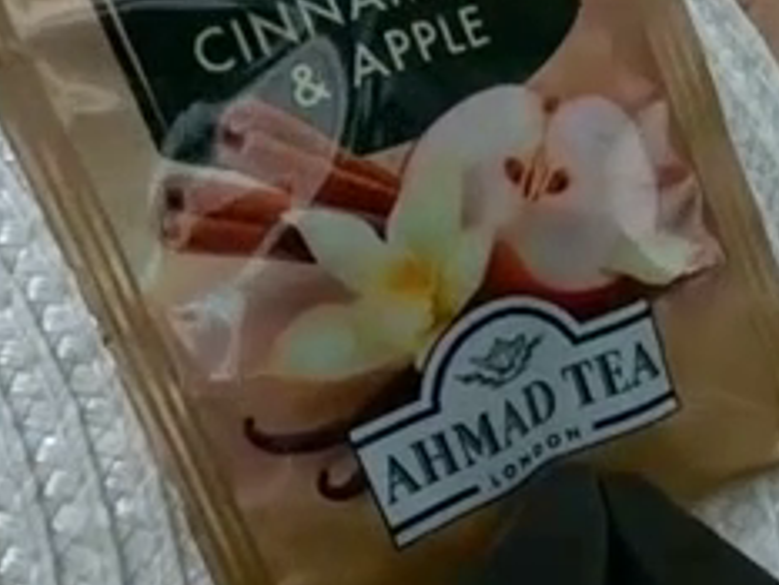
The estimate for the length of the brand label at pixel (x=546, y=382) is 0.033 m.
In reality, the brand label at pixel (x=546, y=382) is 0.016 m wide.
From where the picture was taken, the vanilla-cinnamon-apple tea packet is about 0.105 m away.
